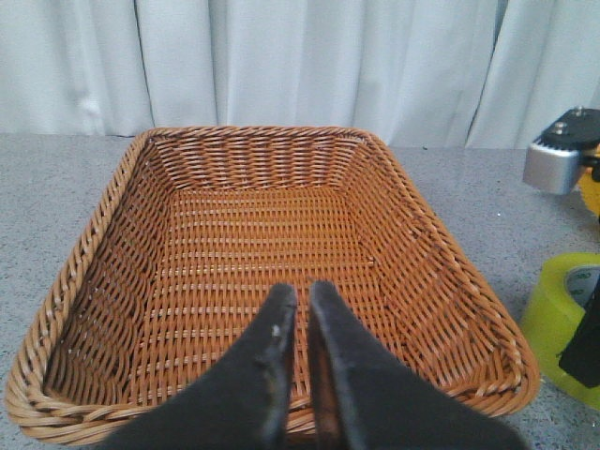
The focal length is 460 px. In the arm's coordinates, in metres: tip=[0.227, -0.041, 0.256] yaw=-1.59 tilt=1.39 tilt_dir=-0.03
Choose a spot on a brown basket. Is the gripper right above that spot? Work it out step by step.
Brown basket: pixel (216, 215)
Going straight down, the gripper lands at: (299, 337)
Error right in the image ≈ -0.061 m
Error up in the image ≈ 0.282 m
Image right, in the arm's axes = (cos(yaw), sin(yaw)) = (cos(-1.59), sin(-1.59)) = (-0.019, -1.000)
Image up, in the arm's axes = (-sin(yaw), cos(yaw)) = (1.000, -0.019)
Move = error right * image right + error up * image up = -0.061 * (-0.019, -1.000) + 0.282 * (1.000, -0.019) = (0.283, 0.056) m
Target = tip + move = (0.227, -0.041) + (0.283, 0.056) = (0.510, 0.015) m
Distance to move = sqrt(0.283^2 + 0.056^2) = 0.288 m
Lined up (within 0.02 m)? 0.288 >= 0.02, so no
